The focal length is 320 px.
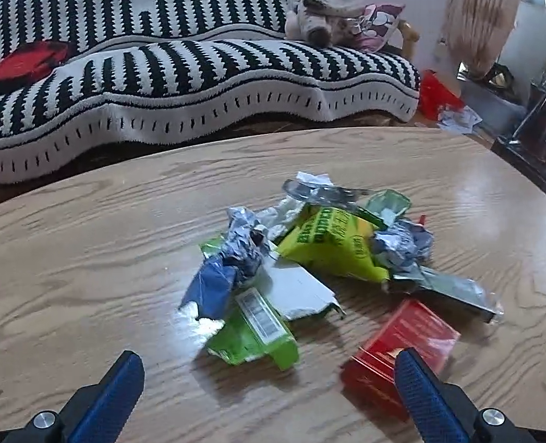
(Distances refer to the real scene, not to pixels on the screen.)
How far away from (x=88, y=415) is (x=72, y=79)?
2.704ft

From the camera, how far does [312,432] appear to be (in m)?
0.169

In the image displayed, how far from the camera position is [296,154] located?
43.3cm

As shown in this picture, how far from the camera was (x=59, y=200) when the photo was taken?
12.73 inches

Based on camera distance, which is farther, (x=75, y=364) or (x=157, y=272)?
(x=157, y=272)

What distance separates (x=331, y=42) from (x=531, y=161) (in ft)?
3.613

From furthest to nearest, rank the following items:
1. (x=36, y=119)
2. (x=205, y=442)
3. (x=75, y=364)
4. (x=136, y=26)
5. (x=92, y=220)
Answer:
(x=136, y=26)
(x=36, y=119)
(x=92, y=220)
(x=75, y=364)
(x=205, y=442)

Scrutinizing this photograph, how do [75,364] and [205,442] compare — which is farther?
[75,364]

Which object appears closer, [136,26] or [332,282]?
[332,282]

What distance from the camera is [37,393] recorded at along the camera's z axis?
159mm

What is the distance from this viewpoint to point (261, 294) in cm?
21.9

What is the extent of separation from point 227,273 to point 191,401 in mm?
88

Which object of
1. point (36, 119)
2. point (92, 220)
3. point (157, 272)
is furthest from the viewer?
point (36, 119)

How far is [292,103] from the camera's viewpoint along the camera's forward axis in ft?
2.803

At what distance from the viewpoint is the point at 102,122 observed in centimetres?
64.4

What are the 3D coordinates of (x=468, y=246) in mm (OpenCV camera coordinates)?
(228, 22, 325)

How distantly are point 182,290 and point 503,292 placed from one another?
32.4 centimetres

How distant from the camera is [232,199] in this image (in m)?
0.341

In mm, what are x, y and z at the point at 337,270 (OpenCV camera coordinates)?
(52, 38, 251)

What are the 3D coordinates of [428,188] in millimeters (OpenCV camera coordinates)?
(216, -51, 410)

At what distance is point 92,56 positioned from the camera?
82.1 centimetres

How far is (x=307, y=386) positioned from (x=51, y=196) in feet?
1.172

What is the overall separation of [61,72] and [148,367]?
85.1 cm
